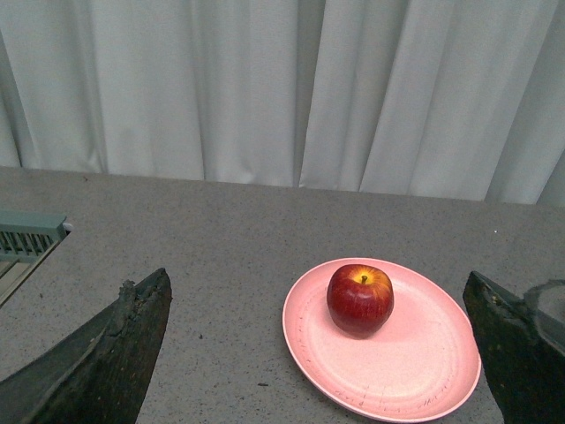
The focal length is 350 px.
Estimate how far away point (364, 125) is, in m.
0.67
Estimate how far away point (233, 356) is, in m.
0.40
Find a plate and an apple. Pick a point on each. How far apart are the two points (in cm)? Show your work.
Plate: at (415, 371), depth ≈ 38.9 cm
Apple: at (359, 296), depth ≈ 39.2 cm
Offset in the image plane ≈ 10.4 cm
Depth offset = 39.2 − 38.9 = 0.3 cm
Total distance = √(offset in the image plane² + depth offset²) = √(10.4² + 0.3²) = 10.4 cm
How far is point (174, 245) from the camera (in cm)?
56.8
